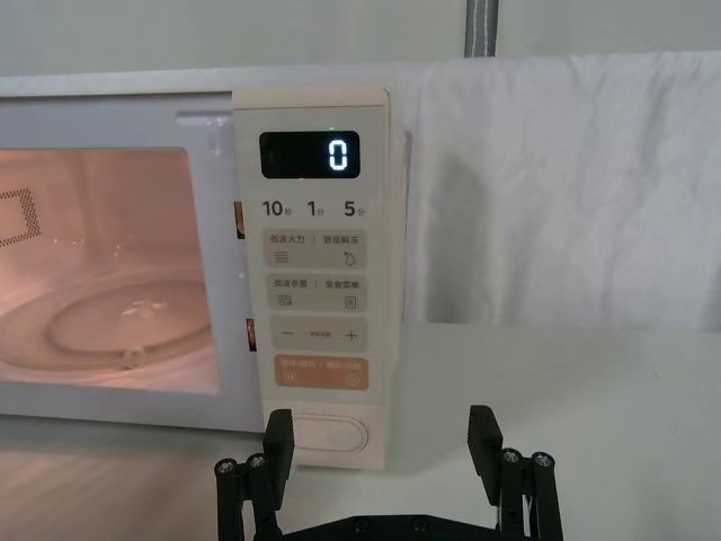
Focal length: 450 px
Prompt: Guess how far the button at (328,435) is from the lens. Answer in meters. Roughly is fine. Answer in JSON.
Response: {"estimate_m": 0.29}

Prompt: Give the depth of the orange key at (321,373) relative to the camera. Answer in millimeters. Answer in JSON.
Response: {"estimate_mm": 274}

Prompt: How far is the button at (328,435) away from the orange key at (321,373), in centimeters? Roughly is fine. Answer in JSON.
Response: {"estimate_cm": 5}

